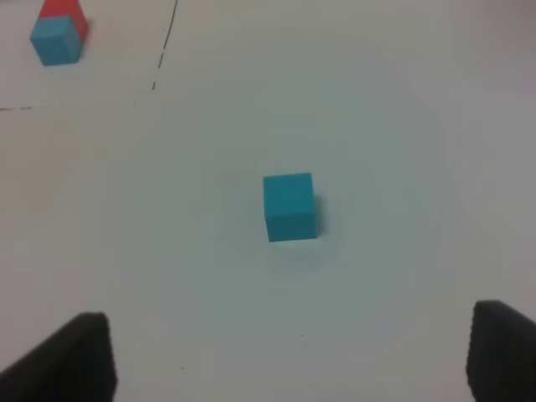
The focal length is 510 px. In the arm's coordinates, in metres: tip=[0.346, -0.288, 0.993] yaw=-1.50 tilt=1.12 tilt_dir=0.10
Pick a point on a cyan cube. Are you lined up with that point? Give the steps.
Cyan cube: at (289, 208)
Going straight down, the gripper lands: below the picture
Offset right in the picture: about 0.009 m
Offset up in the picture: about 0.208 m
Picture right, in the arm's axes = (cos(yaw), sin(yaw)) = (cos(-1.50), sin(-1.50)) = (0.071, -0.997)
Picture up, in the arm's axes = (-sin(yaw), cos(yaw)) = (0.997, 0.071)
Move = offset right * picture right + offset up * picture up = 0.009 * (0.071, -0.997) + 0.208 * (0.997, 0.071) = (0.208, 0.006) m
New position = tip + move = (0.346, -0.288) + (0.208, 0.006) = (0.554, -0.282) m
Distance to move = sqrt(0.208^2 + 0.006^2) = 0.208 m
Lined up (within 0.02 m)? 0.208 >= 0.02, so no
